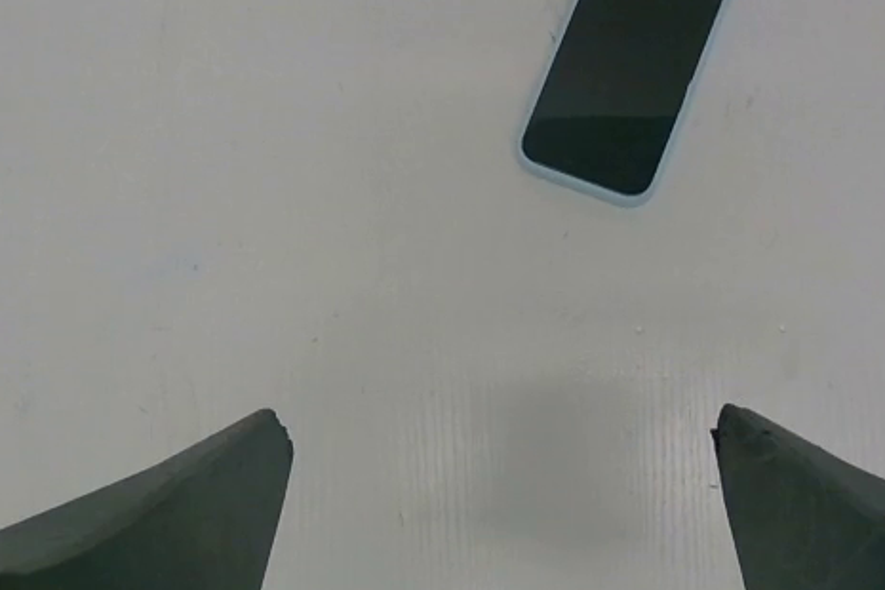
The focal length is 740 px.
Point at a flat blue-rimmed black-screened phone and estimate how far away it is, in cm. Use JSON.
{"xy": [630, 56], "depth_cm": 37.5}
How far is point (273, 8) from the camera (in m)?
0.40
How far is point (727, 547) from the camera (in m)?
0.35
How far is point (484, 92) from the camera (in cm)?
38.8
